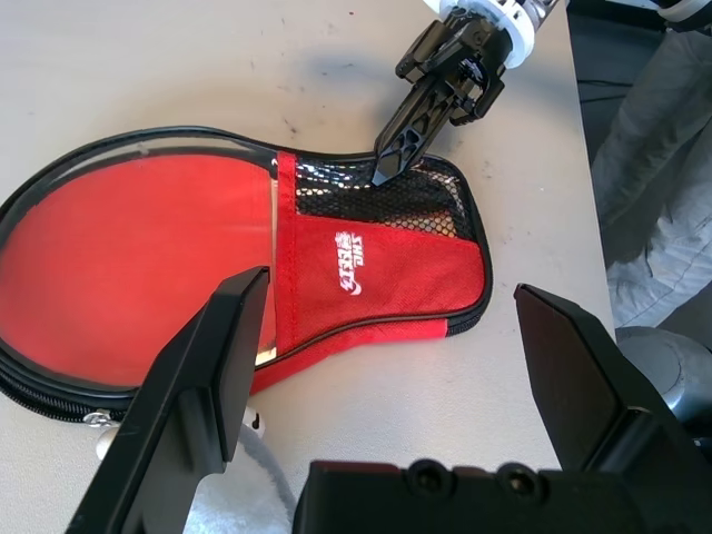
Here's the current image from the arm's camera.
I need the actual distance from the spot at (494, 204) to the ping-pong paddle at (132, 255), not the on-screen one. Report lengths in millimeters. Tell me briefly. The spot at (494, 204) and the ping-pong paddle at (132, 255) are 253 mm apart.
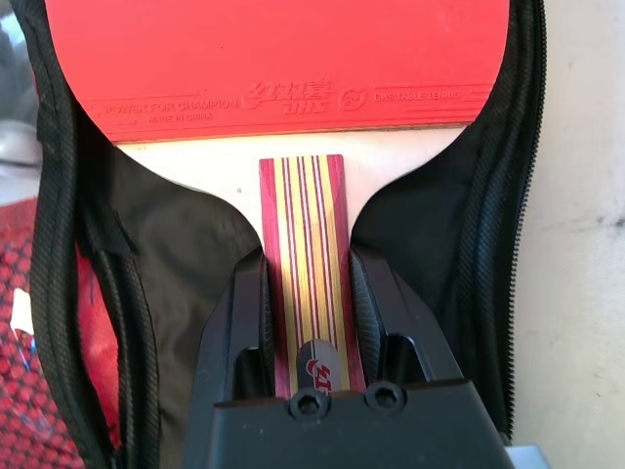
I need the actual distance from the case at (186, 292) to the spot at (478, 413), not the on-screen one. Report lengths in millimeters. Tell me briefly. The case at (186, 292) and the spot at (478, 413) are 98 mm apart.
